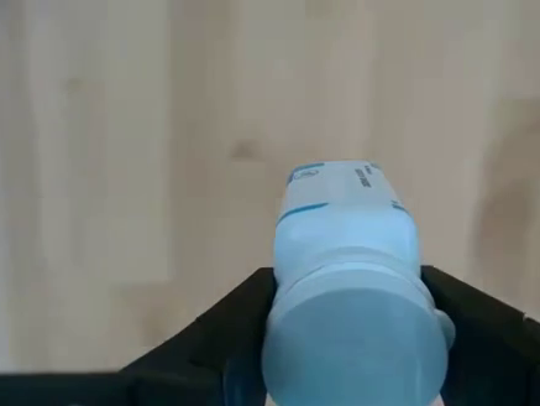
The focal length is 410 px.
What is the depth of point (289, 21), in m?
0.280
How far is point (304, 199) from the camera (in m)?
0.113
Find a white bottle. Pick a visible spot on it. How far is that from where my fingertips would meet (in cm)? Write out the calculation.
Where the fingertips would meet: pixel (342, 291), depth ≈ 10.9 cm
White bottle: pixel (358, 341), depth ≈ 7.9 cm
Ahead = object depth - fingertip depth = 7.9 - 10.9 = -3.0 cm
Right of the fingertips ≈ 0.0 cm
Down from the fingertips ≈ 0.4 cm
Straight-line distance = sqrt(ahead^2 + right^2 + down^2) = sqrt((-3.0)^2 + 0.0^2 + 0.4^2) = 3.0 cm
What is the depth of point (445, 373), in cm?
8.1
